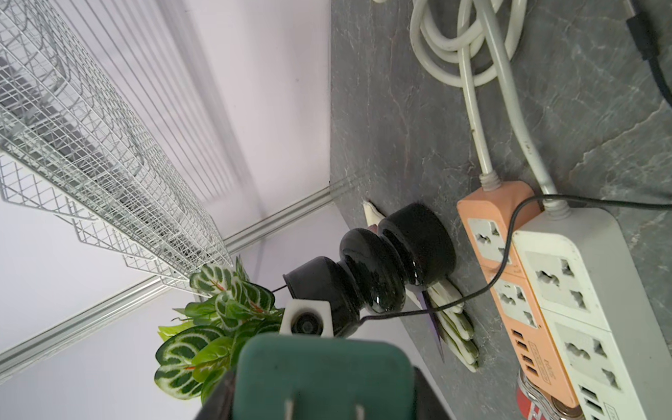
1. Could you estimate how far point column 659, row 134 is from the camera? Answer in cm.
16.6
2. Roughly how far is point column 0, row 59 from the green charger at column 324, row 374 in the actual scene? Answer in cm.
40.6
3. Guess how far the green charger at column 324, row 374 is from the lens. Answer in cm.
7.8
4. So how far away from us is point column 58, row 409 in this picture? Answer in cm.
71.7
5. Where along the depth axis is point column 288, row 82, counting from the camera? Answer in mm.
521
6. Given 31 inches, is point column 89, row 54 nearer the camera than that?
Yes
